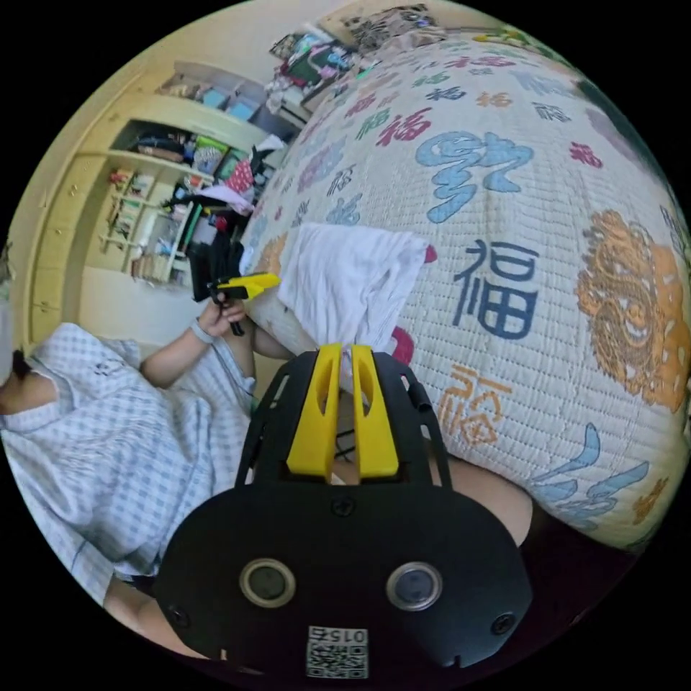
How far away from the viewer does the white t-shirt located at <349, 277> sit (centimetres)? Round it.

Around 19 cm.

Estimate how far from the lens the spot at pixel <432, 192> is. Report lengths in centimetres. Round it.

Roughly 16 cm.

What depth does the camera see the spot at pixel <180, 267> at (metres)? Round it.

1.47 m, roughly.

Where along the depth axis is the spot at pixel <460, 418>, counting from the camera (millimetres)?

Maybe 134 mm.

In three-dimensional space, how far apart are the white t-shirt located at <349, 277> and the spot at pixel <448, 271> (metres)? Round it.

The distance is about 0.09 m.

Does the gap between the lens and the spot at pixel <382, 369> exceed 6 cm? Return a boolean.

True

